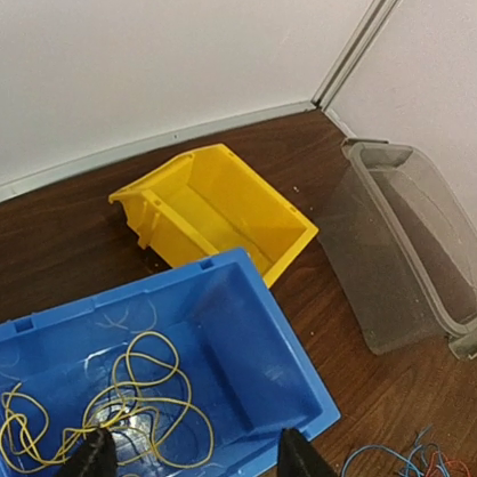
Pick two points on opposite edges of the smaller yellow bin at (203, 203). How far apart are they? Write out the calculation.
Physical span ≈ 13.0 cm
Edge pixels: (170, 264), (253, 171)
Span in pixels = √((253 - 170)² + (264 - 171)²) = 125 px
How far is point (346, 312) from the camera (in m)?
0.438
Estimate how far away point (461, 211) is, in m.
0.413
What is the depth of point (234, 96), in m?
0.553
